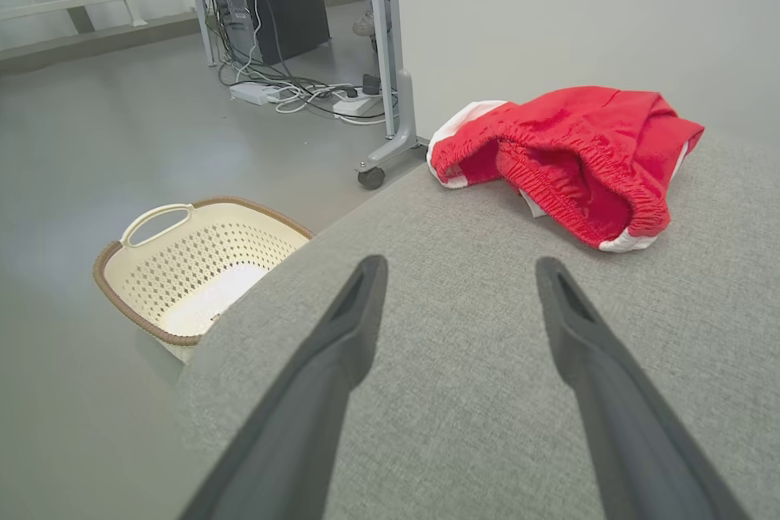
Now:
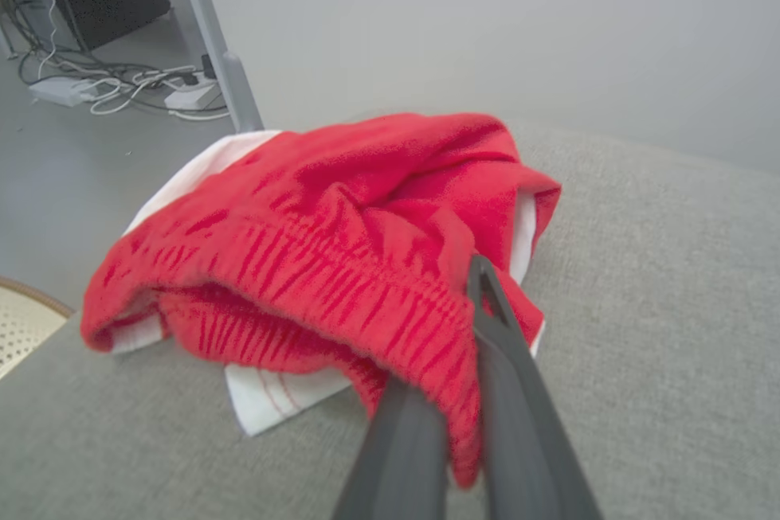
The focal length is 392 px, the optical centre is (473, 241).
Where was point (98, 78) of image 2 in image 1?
[282, 86]
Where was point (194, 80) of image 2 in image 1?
[355, 94]
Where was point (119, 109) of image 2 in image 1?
[297, 110]
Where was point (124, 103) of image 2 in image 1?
[301, 105]
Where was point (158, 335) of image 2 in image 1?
[465, 183]
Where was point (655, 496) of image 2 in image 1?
[747, 260]
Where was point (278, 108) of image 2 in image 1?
[431, 116]
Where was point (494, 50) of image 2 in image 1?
[623, 76]
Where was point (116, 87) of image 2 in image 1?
[296, 93]
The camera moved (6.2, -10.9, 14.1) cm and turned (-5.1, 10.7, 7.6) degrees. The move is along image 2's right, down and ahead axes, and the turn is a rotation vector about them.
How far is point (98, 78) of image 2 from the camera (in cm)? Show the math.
Match in image 1: (282, 86)
Lens distortion: too large to triangulate
Depth ≈ 117.9 cm
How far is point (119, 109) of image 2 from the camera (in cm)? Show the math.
Match in image 1: (297, 110)
Lens distortion: too large to triangulate
Depth ≈ 111.1 cm
